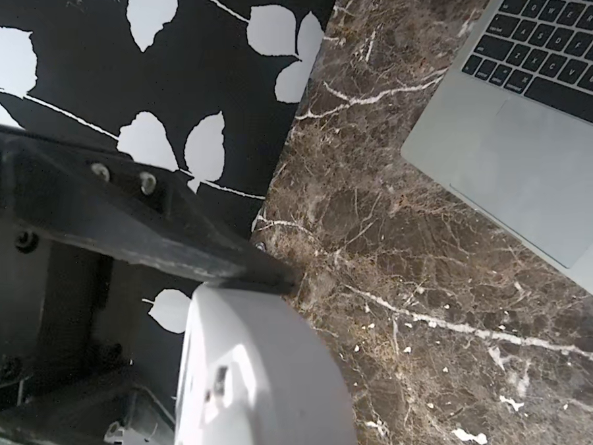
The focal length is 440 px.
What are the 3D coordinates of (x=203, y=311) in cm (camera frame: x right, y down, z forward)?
(-2.2, 2.0, 10.2)

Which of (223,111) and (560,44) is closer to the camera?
(560,44)

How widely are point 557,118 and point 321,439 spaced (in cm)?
38.1

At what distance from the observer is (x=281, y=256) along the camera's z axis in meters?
0.652

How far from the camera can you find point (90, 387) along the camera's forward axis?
15.0 cm

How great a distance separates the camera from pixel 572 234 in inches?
13.52

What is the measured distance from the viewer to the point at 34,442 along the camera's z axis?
122mm

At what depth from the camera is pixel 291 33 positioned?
2.426 feet

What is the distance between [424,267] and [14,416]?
0.384 metres

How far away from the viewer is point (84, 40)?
0.598 metres

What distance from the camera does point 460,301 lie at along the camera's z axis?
1.329ft

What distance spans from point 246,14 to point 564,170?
509 mm

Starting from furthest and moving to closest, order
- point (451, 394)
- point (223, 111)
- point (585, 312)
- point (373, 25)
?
point (223, 111) → point (373, 25) → point (451, 394) → point (585, 312)

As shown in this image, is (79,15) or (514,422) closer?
(514,422)

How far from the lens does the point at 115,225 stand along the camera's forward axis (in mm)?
112

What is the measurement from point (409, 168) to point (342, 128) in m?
0.147

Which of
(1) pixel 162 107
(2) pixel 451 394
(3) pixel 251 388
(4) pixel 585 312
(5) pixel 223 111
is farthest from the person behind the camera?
(5) pixel 223 111

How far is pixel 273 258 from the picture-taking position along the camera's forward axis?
0.407 feet

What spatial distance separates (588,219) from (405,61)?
28.5 cm

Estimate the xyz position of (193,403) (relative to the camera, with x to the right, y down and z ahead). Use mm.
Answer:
(-22, 36, 90)

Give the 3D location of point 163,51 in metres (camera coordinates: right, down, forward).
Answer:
(-0.197, -0.228, 0.652)

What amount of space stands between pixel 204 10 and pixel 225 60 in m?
0.070
